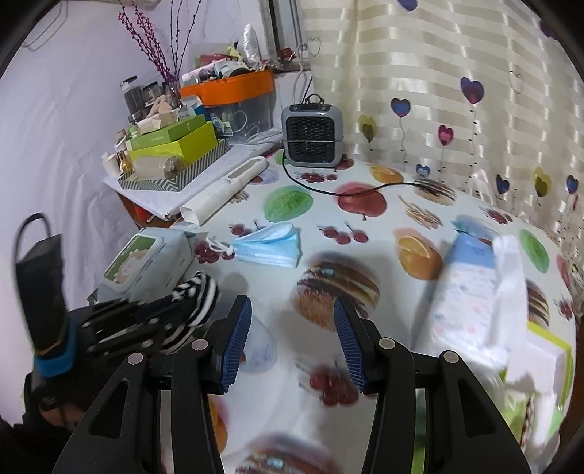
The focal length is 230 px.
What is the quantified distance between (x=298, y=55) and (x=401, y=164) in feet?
1.501

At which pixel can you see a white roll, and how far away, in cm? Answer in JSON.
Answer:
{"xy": [222, 193], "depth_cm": 36.9}

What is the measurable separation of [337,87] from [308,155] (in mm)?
195

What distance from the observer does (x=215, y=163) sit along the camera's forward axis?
538 millimetres

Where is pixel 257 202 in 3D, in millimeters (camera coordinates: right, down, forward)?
(-56, -71, 378)

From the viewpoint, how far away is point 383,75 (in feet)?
1.161

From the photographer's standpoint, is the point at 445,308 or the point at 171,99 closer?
the point at 445,308

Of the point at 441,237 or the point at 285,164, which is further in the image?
the point at 285,164

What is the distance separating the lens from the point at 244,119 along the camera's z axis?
58.7cm

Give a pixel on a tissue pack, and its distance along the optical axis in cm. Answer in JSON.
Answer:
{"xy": [471, 291], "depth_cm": 14.6}

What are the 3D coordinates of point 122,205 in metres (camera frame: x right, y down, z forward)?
(-0.813, -0.191, 0.852)

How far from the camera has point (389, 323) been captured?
20.7 cm

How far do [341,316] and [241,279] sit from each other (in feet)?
0.615

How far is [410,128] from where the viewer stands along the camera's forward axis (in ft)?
1.324

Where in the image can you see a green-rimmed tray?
(548, 368)

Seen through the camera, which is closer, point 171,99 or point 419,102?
point 419,102

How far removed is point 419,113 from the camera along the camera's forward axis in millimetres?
371

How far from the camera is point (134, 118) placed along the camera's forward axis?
2.089ft

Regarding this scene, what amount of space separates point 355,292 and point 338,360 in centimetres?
8.0

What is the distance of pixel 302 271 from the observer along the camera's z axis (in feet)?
0.876

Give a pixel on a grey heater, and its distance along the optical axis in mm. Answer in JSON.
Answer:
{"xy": [312, 134], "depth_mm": 387}

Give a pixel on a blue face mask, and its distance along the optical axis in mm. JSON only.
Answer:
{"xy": [270, 246], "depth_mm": 267}

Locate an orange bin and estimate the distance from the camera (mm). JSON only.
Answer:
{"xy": [229, 87], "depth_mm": 466}
